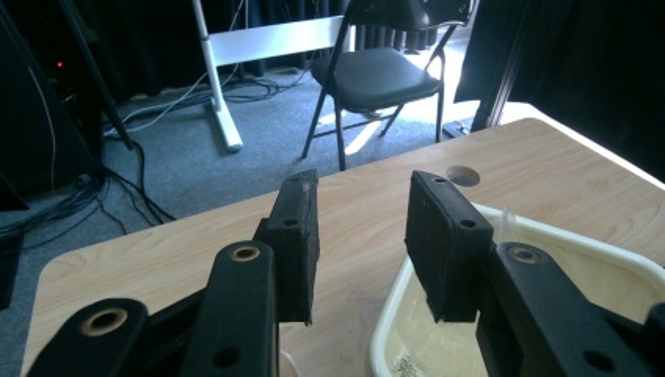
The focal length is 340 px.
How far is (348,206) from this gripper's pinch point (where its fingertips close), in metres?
0.349

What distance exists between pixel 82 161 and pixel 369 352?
4.704 ft

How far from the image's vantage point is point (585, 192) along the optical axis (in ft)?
1.597

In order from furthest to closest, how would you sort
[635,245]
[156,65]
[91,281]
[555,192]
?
1. [156,65]
2. [555,192]
3. [635,245]
4. [91,281]

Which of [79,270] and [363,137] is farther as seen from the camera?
[363,137]

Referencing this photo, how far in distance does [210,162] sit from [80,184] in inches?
19.87

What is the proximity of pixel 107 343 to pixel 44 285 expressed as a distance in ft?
1.420

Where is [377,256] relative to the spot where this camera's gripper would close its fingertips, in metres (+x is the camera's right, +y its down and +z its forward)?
(0.043, 0.072, 0.288)

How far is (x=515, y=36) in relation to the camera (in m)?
1.293

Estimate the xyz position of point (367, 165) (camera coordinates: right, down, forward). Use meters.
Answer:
(0.055, -0.036, 0.529)

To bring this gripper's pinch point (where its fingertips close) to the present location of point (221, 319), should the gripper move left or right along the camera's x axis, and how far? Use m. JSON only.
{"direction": "left", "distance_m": 0.027}

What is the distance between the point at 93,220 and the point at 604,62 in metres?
1.951

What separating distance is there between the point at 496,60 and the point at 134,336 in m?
1.599

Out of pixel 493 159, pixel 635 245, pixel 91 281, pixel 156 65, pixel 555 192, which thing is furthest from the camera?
pixel 156 65

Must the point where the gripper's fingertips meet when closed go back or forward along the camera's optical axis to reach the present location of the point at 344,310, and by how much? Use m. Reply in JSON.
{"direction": "forward", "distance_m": 0.237}

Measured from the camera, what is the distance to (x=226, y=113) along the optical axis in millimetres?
1732

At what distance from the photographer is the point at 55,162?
1156 mm

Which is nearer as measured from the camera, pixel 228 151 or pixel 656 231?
pixel 656 231

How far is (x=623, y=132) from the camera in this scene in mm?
1240

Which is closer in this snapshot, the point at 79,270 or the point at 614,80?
the point at 79,270

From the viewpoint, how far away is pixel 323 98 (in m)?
1.160

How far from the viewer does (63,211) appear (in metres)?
1.256

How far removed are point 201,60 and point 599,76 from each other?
6.186 ft

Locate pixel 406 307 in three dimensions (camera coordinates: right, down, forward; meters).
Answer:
(0.048, 0.076, 0.220)

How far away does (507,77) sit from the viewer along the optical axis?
4.631 feet

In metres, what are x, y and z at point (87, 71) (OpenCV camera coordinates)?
(-0.849, -0.406, 1.167)

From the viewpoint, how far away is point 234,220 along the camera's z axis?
0.441 m
